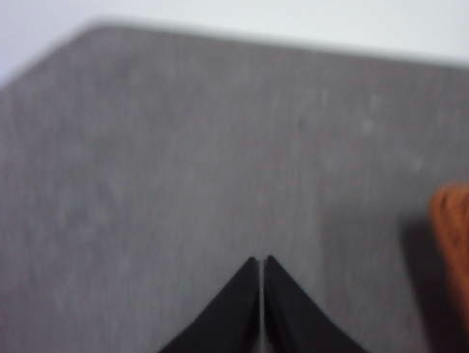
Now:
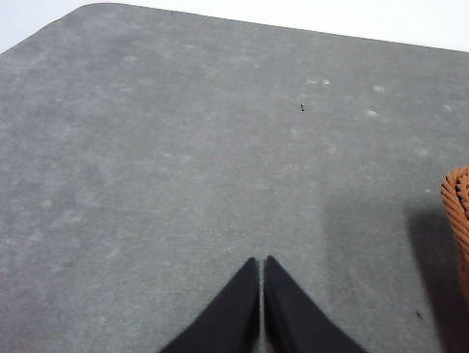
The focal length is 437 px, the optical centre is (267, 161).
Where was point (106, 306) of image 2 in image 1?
[119, 311]
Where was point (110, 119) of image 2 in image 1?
[118, 137]
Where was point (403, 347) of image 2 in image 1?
[395, 347]
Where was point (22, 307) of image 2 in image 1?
[42, 313]
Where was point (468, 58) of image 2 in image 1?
[462, 70]
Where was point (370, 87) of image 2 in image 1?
[366, 102]
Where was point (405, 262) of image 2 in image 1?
[398, 268]
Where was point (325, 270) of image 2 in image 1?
[322, 276]
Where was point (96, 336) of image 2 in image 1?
[109, 339]
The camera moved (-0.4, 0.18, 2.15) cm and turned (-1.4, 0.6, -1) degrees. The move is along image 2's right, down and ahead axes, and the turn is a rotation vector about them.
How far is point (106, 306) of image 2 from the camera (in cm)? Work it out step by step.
Same point in image 1: (119, 311)
Lens distortion: small
Without the rotation = (119, 311) rotated by (1.4, -0.6, 1) degrees = (113, 297)
Shift in y = 297 - 306 = -9 px, too small to triangulate
Depth by eye ≈ 24.7 cm
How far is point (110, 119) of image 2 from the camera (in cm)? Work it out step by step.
Same point in image 1: (118, 137)
Lens distortion: small
Without the rotation = (118, 137) rotated by (1.4, -0.6, 1) degrees = (113, 124)
Shift in y = 124 - 119 = 5 px, too small to triangulate
Depth by eye ≈ 41.5 cm
